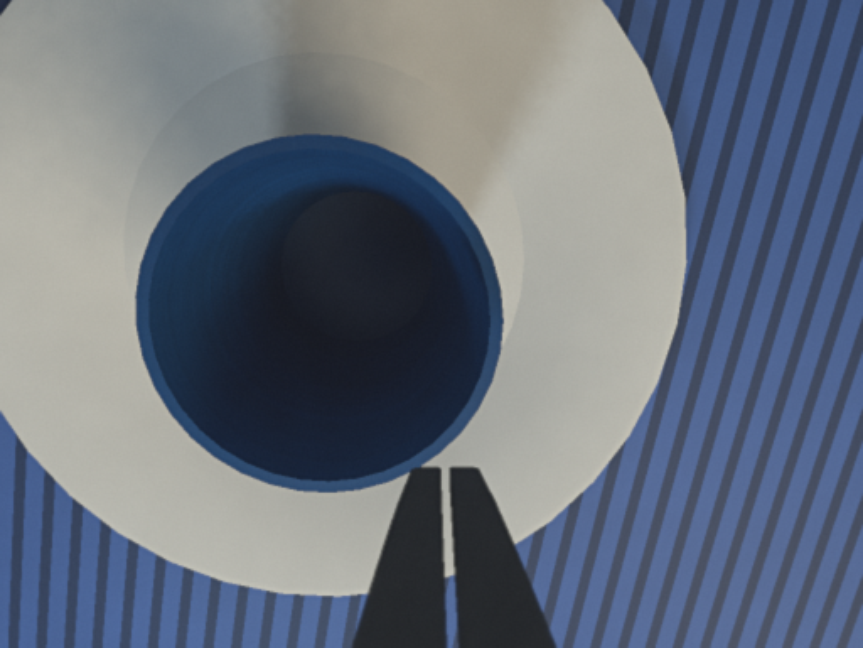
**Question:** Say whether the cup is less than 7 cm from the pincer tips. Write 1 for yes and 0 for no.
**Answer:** 0

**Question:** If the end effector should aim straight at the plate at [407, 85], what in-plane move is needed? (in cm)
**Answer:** left by 1.1; up by 8.5

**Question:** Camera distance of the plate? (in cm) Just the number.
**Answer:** 22.7

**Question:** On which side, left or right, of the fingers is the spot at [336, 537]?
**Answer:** left

